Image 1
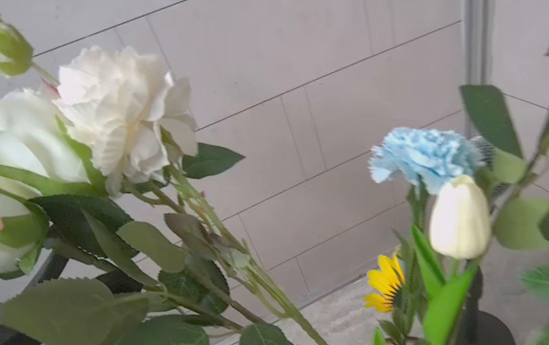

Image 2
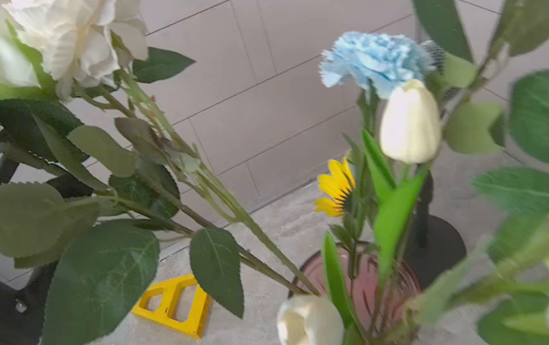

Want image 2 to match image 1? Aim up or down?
up
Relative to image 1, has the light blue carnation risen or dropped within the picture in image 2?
risen
